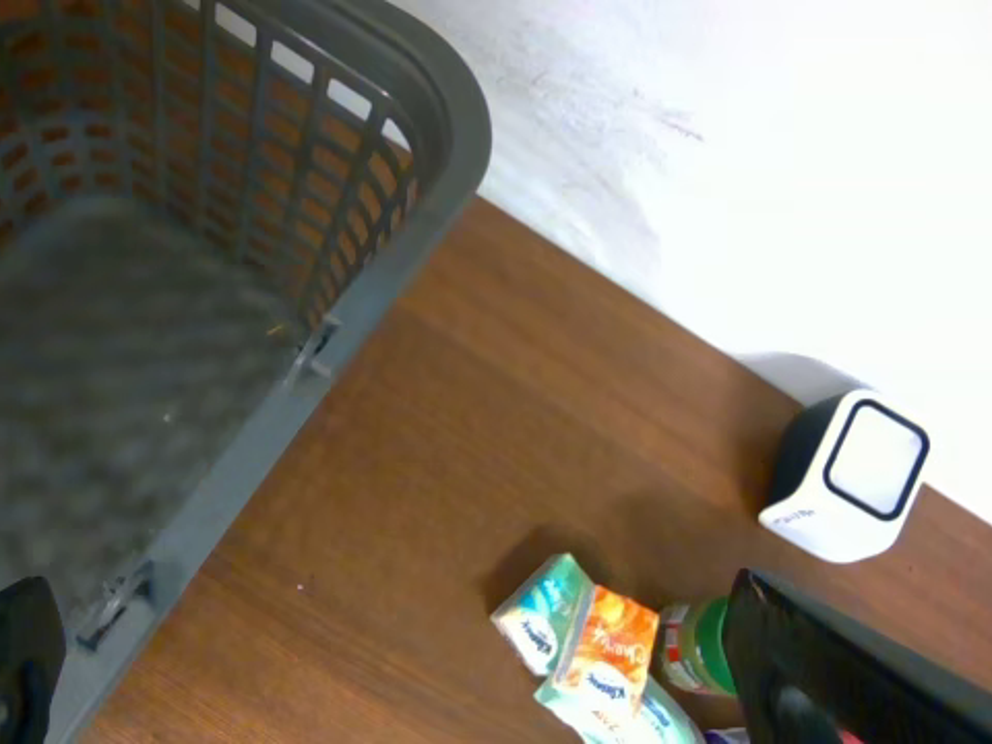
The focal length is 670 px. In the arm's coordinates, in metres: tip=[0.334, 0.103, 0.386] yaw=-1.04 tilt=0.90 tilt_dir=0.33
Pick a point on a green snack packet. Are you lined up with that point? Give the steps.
Green snack packet: at (536, 612)
Where the gripper would land, going straight down: (255, 656)
Error right in the picture: about 0.192 m
Error up in the picture: about 0.030 m
Picture right, in the arm's axes = (cos(yaw), sin(yaw)) = (cos(-1.04), sin(-1.04)) = (0.506, -0.862)
Picture up, in the arm's axes = (-sin(yaw), cos(yaw)) = (0.862, 0.506)
Move = error right * picture right + error up * picture up = 0.192 * (0.506, -0.862) + 0.030 * (0.862, 0.506) = (0.123, -0.150) m
Target = tip + move = (0.334, 0.103) + (0.123, -0.150) = (0.457, -0.047) m
Length of the move = sqrt(0.123^2 + (-0.150)^2) = 0.194 m
Lined up (within 0.02 m)? 0.194 >= 0.02, so no
